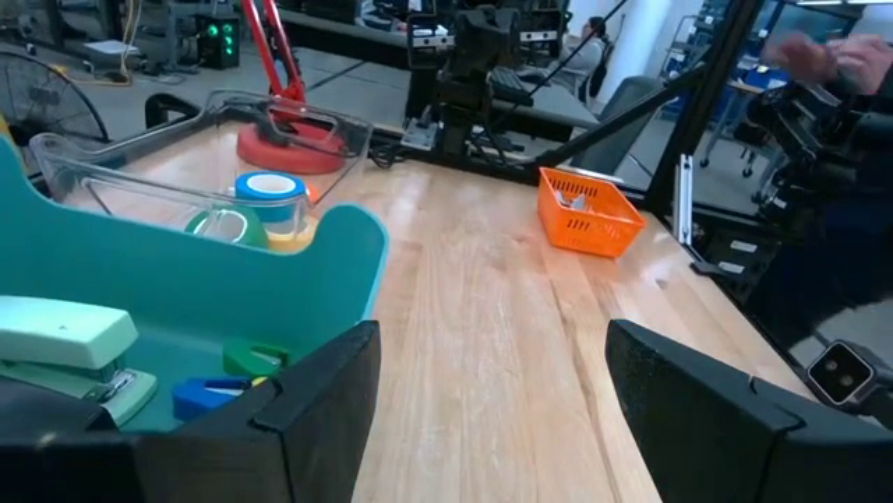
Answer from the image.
(1) Determine how far the end effector tips are from the green roll at [228, 229].
Solution: About 22.9 cm.
(2) In a straight line, how far is the blue tape roll at [265, 186] from the fingertips?
Solution: About 35.4 cm.
